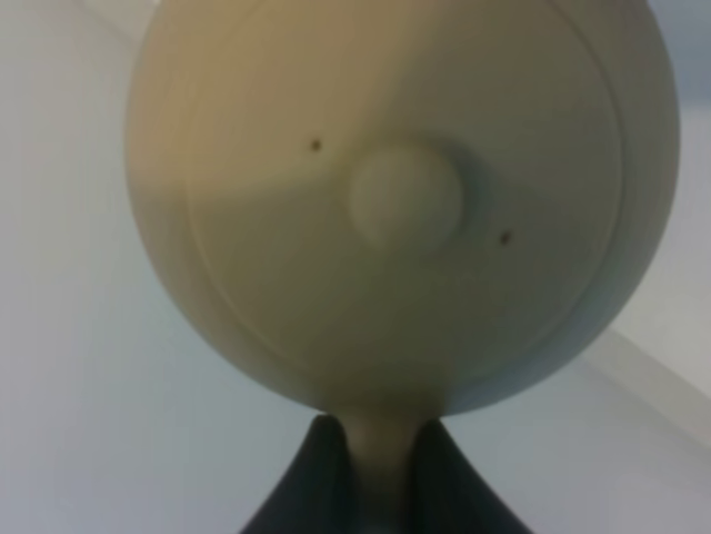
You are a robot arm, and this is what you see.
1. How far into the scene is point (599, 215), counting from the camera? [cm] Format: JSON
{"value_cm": 10.1}
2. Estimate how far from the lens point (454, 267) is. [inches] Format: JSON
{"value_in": 3.9}
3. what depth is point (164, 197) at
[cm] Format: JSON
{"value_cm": 9.9}
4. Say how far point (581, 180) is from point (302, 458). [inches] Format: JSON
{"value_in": 2.3}
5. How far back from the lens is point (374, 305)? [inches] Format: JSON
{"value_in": 3.9}
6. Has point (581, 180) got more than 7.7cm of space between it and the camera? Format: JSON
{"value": true}
